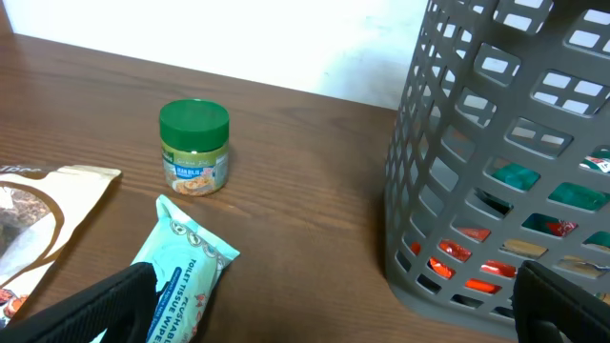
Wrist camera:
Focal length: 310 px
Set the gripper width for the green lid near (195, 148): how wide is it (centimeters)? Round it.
It's about 6 centimeters across.
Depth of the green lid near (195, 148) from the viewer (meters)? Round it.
0.29 meters or so.
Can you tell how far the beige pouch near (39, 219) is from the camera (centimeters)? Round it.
Roughly 25 centimeters.
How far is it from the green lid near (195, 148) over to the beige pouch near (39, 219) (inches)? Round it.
About 5 inches.
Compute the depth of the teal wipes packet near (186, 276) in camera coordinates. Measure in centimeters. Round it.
About 21 centimeters.
